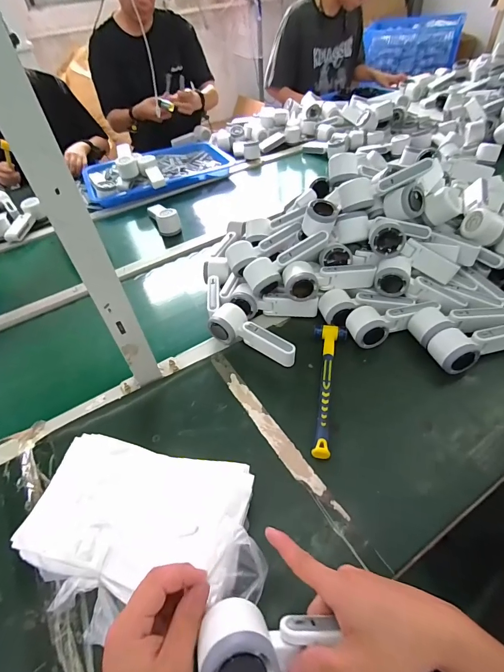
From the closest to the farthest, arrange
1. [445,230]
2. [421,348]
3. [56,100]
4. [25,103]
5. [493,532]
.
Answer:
1. [25,103]
2. [421,348]
3. [445,230]
4. [493,532]
5. [56,100]

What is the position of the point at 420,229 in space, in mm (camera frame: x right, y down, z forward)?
(303, -192, 641)

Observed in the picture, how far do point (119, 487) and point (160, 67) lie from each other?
5.458 ft

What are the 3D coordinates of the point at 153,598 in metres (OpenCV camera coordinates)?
(-0.078, 0.207, 0.280)

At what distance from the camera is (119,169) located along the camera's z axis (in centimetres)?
104.9

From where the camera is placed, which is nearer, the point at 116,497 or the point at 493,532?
the point at 116,497

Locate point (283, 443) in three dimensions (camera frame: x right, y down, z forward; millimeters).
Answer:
(45, 154, 510)

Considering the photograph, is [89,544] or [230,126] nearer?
[89,544]

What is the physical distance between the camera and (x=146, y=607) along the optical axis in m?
0.275

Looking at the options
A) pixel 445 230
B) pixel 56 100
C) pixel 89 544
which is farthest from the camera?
pixel 56 100

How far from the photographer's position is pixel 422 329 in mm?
589

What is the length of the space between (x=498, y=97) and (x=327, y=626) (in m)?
1.559

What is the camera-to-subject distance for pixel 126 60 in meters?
1.426

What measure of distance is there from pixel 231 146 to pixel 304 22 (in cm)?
72.9

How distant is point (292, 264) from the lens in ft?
2.096

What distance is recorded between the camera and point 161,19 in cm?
136.8

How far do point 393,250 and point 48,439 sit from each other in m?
0.636

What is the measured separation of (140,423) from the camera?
1.766 feet

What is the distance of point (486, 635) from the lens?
275 millimetres

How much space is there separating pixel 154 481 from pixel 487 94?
1.579 m

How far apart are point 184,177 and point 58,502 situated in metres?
0.991

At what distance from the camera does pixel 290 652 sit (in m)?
0.278

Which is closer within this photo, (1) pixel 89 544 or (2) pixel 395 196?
(1) pixel 89 544
